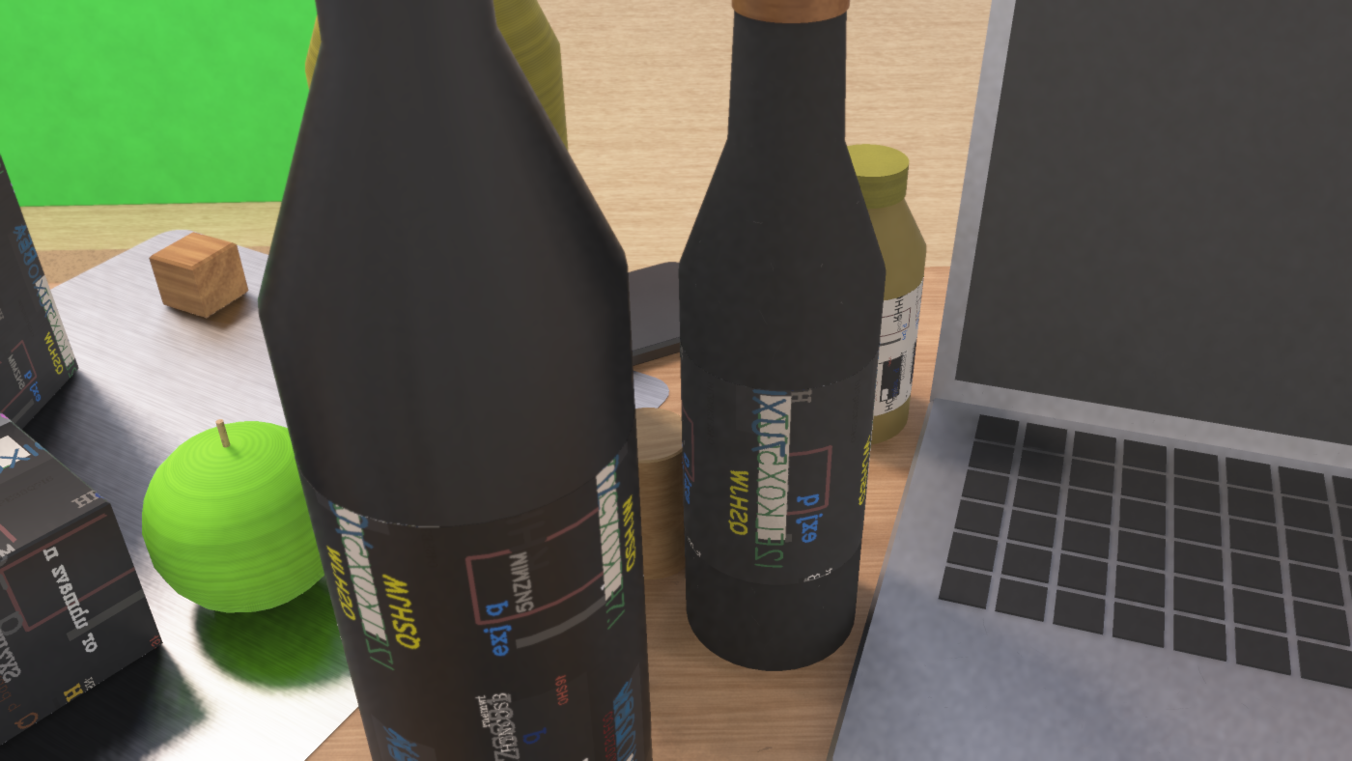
For this image, is the cube located at [199, 274] less than 0.8 metres away from the camera?
=> yes
Of the two, the point at [848, 314] and the point at [389, 252], which is closest to the camera?
=> point at [389, 252]
how far away is the point at [1162, 563] from the camera in this shot
Use m. Just the number.
=> 0.421
